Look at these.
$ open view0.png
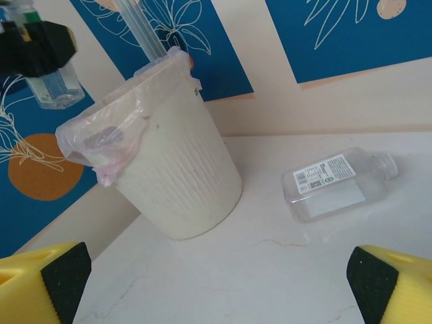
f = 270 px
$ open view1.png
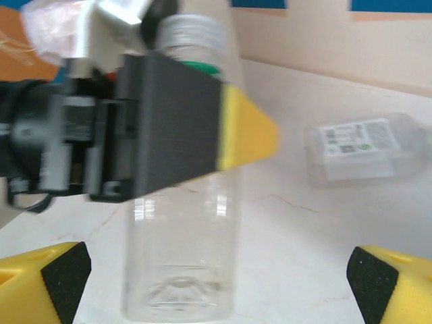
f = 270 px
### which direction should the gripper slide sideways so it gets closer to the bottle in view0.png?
right

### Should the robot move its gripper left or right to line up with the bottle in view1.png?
right

